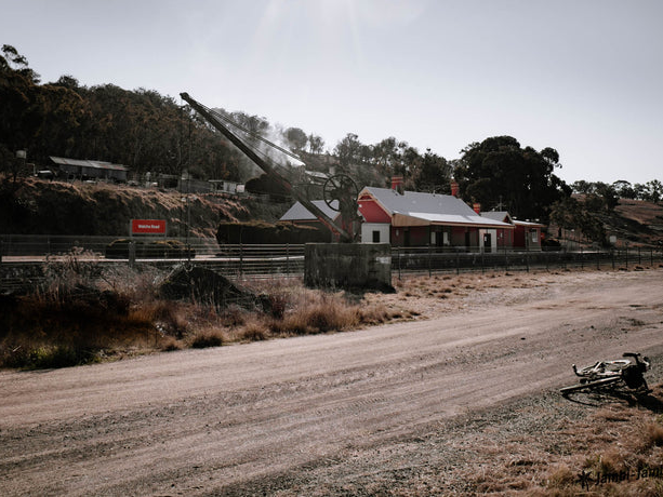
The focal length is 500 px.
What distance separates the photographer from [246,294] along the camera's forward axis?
13610mm

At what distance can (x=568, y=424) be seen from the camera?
5313mm

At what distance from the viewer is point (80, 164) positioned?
6291cm

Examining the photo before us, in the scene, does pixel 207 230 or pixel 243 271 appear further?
pixel 207 230

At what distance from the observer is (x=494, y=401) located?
6071mm

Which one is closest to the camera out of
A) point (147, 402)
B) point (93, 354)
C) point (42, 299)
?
point (147, 402)

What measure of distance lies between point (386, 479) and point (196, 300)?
9.26 meters

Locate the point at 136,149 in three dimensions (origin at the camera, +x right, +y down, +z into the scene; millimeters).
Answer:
(-29809, -15143, 76346)

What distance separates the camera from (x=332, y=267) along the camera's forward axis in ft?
64.5

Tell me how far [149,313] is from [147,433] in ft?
20.4

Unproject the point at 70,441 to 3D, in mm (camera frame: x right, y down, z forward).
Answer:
(-2465, 1826, 4699)

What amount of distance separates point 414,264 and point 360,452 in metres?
26.0

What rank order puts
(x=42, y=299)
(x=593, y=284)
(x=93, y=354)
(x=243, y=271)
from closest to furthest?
(x=93, y=354) → (x=42, y=299) → (x=243, y=271) → (x=593, y=284)

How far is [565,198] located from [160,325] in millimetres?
76321

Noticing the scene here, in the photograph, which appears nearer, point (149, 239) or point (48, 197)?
point (149, 239)

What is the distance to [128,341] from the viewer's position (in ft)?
31.3

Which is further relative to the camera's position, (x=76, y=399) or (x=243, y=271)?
(x=243, y=271)

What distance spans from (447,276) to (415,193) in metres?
24.4

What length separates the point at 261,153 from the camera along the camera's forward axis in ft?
88.2

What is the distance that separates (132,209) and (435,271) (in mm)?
30047

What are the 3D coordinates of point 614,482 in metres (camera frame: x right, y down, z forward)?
(2.24, 1.86, 4.07)

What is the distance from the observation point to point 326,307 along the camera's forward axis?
12.9 meters

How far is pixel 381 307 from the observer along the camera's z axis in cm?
1475
